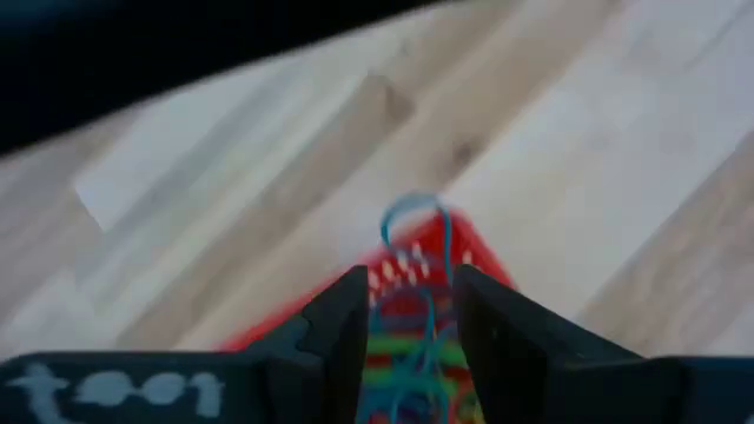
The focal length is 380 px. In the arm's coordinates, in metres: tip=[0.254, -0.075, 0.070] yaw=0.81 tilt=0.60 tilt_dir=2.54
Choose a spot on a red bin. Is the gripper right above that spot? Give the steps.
Red bin: at (414, 265)
Going straight down, the gripper lands at: (418, 293)
Error right in the picture ≈ -0.002 m
Error up in the picture ≈ 0.014 m
Picture right, in the arm's axes = (cos(yaw), sin(yaw)) = (cos(0.81), sin(0.81)) = (0.689, 0.724)
Picture up, in the arm's axes = (-sin(yaw), cos(yaw)) = (-0.724, 0.689)
Move = error right × picture right + error up × picture up = -0.002 × (0.689, 0.724) + 0.014 × (-0.724, 0.689) = (-0.012, 0.008) m
New position = tip + move = (0.254, -0.075) + (-0.012, 0.008) = (0.242, -0.067) m
Length of the move = √((-0.012)² + 0.008²) = 0.014 m
Lined up (within 0.02 m)? 0.014 < 0.02, so yes
